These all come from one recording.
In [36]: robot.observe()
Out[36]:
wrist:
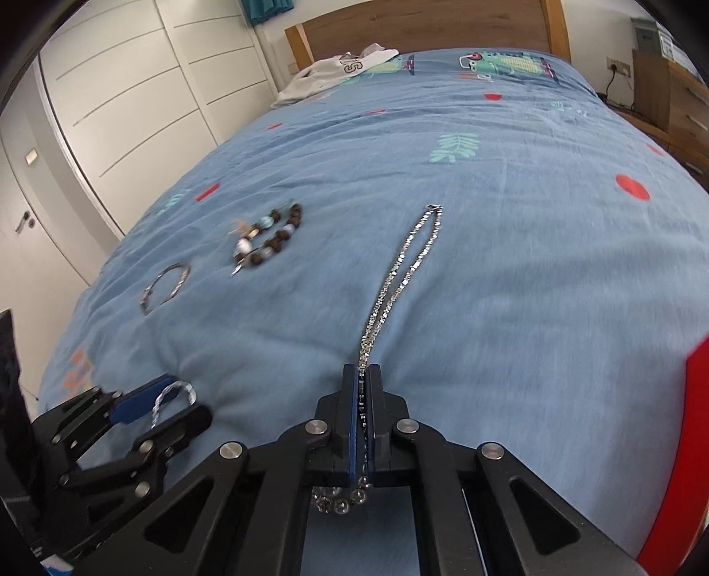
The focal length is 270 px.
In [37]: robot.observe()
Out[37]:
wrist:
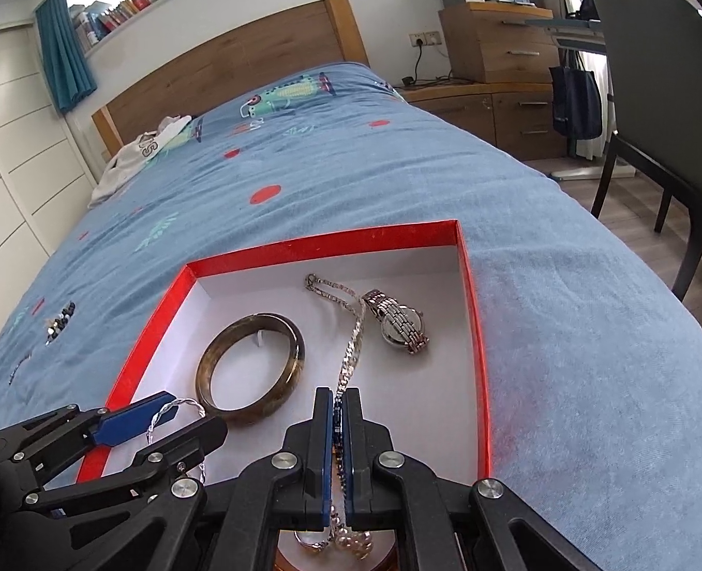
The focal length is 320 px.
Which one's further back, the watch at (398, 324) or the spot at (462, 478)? The watch at (398, 324)
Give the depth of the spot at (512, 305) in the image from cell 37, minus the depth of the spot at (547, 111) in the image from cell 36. -0.145 metres
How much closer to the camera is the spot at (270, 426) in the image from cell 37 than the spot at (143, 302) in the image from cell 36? 0.073 metres
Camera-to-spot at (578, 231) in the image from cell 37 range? 0.204 metres
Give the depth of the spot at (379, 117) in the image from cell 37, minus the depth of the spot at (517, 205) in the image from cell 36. 0.453 metres
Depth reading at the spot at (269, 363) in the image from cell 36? 0.131 metres
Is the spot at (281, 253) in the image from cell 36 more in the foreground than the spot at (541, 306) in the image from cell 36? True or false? False
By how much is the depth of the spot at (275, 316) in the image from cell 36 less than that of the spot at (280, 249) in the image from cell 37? 0.054 metres
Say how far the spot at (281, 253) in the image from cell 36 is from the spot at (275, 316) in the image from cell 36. 0.055 metres
